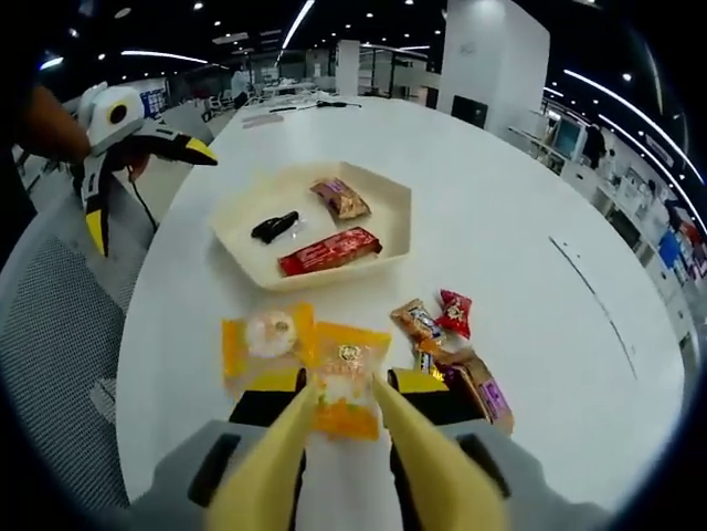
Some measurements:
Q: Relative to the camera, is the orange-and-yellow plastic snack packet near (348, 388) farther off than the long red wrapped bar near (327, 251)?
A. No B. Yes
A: A. No
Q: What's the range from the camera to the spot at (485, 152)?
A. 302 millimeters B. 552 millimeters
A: B. 552 millimeters
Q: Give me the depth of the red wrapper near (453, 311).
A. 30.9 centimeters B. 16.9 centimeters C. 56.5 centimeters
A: B. 16.9 centimeters
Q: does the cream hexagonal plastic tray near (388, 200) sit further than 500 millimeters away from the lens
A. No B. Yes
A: A. No
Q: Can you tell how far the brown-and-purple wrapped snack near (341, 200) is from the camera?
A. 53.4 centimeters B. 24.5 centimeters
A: B. 24.5 centimeters
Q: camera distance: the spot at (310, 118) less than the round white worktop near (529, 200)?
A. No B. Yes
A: A. No
